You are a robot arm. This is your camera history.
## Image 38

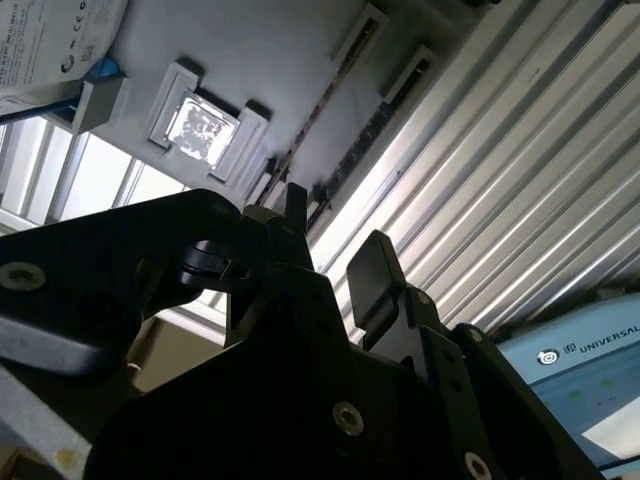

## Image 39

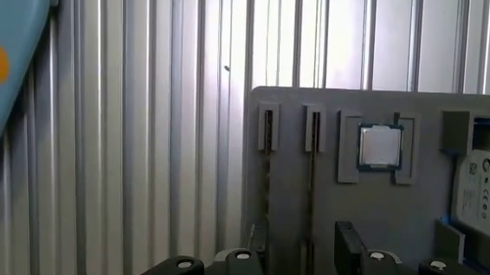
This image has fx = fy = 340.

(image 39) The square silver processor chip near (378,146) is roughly three centimetres across.
